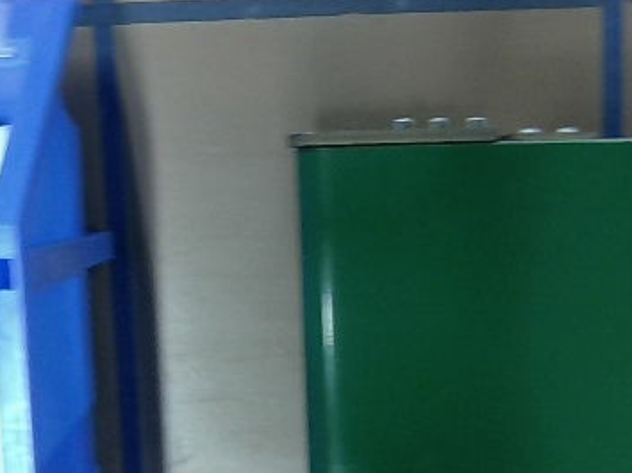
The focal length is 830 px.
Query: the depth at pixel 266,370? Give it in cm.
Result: 41.1 cm
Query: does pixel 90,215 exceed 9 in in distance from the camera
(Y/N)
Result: Y
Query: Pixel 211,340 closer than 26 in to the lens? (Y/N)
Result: Y
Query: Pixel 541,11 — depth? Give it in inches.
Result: 15.8 in
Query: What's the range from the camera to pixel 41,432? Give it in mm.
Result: 312 mm
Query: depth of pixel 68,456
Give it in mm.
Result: 354 mm
